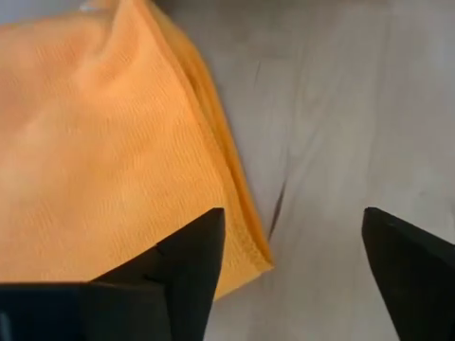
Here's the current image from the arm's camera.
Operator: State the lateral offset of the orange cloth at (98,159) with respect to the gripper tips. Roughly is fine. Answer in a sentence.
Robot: It comes to 96 mm left.
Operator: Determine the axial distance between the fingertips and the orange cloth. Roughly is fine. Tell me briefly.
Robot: About 54 mm, forward only.
